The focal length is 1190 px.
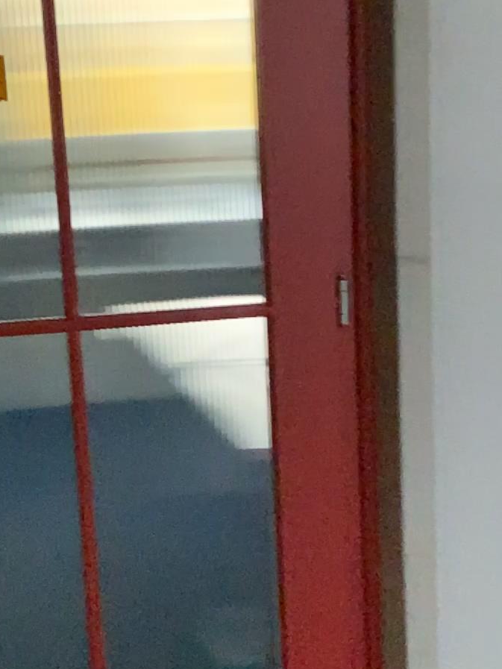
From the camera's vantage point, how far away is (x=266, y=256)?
2.26 m

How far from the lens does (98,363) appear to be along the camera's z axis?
226 cm

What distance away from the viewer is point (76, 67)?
84.2 inches

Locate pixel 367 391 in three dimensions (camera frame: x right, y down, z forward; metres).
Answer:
(0.23, 0.11, 2.35)

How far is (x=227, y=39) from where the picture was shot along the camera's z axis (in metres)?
2.17

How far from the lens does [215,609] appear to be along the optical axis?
2.41 m

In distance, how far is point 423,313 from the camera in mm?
2265

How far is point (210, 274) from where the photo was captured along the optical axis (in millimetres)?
2256

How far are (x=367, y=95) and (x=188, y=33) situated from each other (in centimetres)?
35

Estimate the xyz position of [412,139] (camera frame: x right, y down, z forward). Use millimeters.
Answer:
(295, -356, 2166)

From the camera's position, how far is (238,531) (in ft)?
7.77

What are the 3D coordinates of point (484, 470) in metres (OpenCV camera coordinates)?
(0.46, 0.27, 2.39)

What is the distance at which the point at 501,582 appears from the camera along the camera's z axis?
96.2 inches
